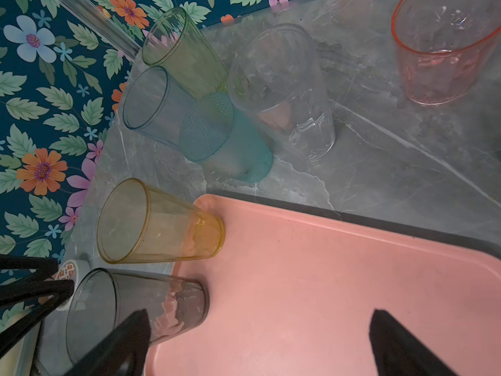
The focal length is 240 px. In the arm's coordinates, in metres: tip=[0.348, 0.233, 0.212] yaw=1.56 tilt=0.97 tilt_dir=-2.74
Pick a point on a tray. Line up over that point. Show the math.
Tray: at (300, 275)
Going straight down, the gripper lands at: (349, 302)
Error right in the image ≈ -0.050 m
Error up in the image ≈ 0.027 m
Image right, in the arm's axes = (cos(yaw), sin(yaw)) = (cos(1.56), sin(1.56)) = (0.011, 1.000)
Image up, in the arm's axes = (-sin(yaw), cos(yaw)) = (-1.000, 0.011)
Move = error right × image right + error up × image up = -0.050 × (0.011, 1.000) + 0.027 × (-1.000, 0.011) = (-0.028, -0.050) m
New position = tip + move = (0.348, 0.233) + (-0.028, -0.050) = (0.320, 0.183) m
Length of the move = √((-0.028)² + (-0.050)²) = 0.057 m
Lined up already (within 0.02 m)? 0.057 ≥ 0.02, so no
